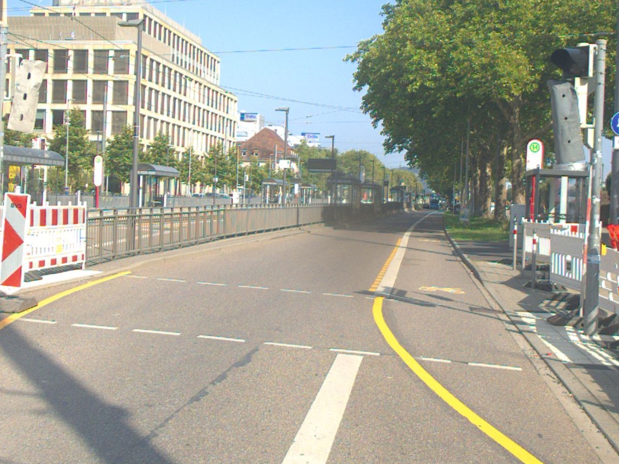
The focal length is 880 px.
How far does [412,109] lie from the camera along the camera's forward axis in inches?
1817

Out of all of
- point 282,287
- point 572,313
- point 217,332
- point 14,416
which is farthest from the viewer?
point 282,287

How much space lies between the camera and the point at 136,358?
27.5 ft

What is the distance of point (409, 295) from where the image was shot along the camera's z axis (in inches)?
637

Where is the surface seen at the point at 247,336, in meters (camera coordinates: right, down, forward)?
(-0.72, 1.14, 10.19)

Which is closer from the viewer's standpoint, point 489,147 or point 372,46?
point 372,46

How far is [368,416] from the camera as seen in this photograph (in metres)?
6.70

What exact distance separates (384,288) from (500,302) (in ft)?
7.78

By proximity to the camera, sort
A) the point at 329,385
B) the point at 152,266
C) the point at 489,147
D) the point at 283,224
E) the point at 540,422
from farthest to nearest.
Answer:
the point at 489,147, the point at 283,224, the point at 152,266, the point at 329,385, the point at 540,422

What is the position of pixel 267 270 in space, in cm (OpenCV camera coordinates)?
(-92, 81, 1924)

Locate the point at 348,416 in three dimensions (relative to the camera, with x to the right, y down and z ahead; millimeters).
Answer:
(287, 1306, 6646)

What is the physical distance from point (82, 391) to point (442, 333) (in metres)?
5.63

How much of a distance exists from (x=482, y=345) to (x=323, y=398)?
150 inches

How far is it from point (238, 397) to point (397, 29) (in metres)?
36.1

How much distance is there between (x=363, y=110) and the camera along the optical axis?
165ft

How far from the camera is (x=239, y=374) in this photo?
7.92m

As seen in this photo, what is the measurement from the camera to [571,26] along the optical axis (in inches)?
1464

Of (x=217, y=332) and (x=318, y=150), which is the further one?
(x=318, y=150)

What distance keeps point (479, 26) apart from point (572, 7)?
23.0 feet

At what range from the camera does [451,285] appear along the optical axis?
18707mm

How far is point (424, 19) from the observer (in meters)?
42.4

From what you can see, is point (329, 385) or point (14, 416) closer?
point (14, 416)

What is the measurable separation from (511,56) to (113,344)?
98.0 feet
